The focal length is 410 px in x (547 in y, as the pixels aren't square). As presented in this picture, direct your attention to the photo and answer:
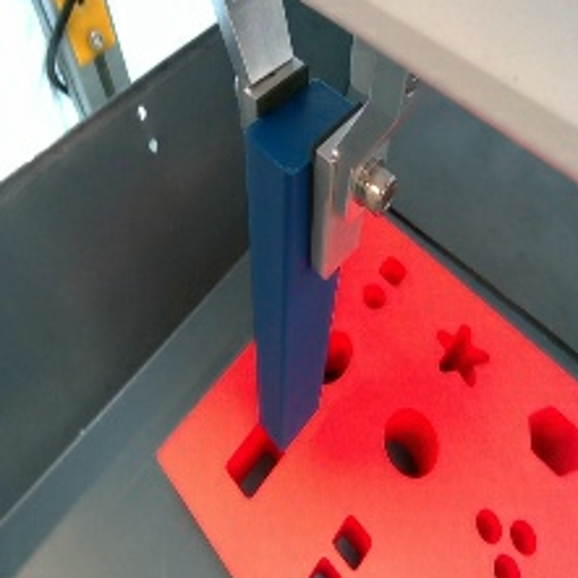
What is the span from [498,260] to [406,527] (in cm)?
21.4

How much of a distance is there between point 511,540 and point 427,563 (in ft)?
0.199

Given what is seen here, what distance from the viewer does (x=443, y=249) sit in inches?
15.56

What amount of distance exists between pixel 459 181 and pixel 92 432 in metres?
0.359

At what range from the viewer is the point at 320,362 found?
0.207 meters

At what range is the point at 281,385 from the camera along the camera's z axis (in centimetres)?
19.3

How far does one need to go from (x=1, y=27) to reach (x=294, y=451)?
0.296 meters

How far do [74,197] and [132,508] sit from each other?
17.2 centimetres

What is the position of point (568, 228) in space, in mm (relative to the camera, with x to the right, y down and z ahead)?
(232, -38, 339)

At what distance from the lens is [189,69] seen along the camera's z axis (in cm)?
30.4

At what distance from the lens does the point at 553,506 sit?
0.812ft

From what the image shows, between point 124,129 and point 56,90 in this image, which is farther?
point 56,90

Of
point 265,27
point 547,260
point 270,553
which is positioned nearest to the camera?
point 265,27

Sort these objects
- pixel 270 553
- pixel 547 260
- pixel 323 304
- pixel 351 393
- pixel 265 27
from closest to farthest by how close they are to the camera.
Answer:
pixel 265 27, pixel 323 304, pixel 270 553, pixel 351 393, pixel 547 260

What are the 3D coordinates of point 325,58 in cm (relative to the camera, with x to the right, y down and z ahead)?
(3.5, -16.5, 39.2)

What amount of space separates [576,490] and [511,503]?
4.3 cm

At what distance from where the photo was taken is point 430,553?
0.776ft

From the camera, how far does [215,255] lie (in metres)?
0.373

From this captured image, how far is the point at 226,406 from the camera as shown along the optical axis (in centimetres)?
27.8

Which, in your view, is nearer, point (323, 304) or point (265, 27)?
point (265, 27)

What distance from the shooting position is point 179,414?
0.327 meters

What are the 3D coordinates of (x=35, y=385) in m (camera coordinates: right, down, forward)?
(-0.179, 0.051, 0.284)

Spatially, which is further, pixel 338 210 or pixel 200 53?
pixel 200 53
